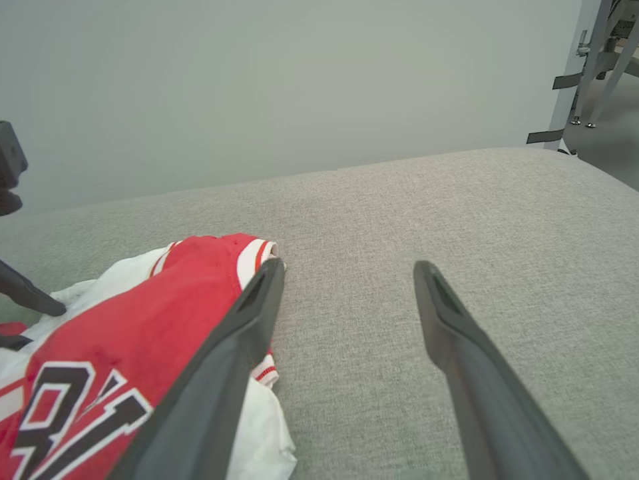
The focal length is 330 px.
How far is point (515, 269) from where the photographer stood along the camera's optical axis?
8.61 inches

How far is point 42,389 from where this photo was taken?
0.422 feet

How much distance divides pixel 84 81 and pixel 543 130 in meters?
0.778

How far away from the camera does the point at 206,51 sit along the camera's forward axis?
487 millimetres

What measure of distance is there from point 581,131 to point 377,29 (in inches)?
55.34

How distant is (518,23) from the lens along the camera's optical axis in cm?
45.7

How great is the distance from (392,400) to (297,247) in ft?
0.454

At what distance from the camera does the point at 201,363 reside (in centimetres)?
7.1

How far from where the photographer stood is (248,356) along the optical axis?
0.081 m

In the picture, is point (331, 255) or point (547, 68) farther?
point (547, 68)

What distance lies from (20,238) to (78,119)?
302 millimetres

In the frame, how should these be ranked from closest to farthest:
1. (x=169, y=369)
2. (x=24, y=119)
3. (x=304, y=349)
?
(x=169, y=369) < (x=304, y=349) < (x=24, y=119)

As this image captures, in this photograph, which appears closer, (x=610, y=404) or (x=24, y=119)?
(x=610, y=404)

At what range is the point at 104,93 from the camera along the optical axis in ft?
1.726

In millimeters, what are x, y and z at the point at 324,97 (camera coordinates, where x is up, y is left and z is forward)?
(232, -9, 527)

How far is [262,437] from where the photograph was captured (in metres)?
0.137

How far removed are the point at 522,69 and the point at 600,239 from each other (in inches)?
15.56

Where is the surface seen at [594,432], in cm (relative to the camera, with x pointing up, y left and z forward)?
(-8.6, -12.3, 13.5)

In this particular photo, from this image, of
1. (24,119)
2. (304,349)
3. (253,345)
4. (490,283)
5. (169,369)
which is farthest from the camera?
(24,119)

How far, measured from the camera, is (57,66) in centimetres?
50.1

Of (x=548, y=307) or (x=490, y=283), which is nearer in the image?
(x=548, y=307)

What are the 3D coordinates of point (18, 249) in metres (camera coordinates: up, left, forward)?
(-0.009, 0.295, 0.325)

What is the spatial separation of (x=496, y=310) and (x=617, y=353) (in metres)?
0.063
